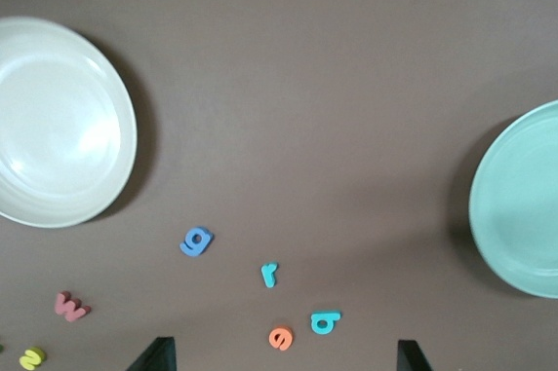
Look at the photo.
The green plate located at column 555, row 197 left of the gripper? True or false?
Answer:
False
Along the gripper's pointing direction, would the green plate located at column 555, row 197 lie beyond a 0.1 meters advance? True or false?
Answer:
True
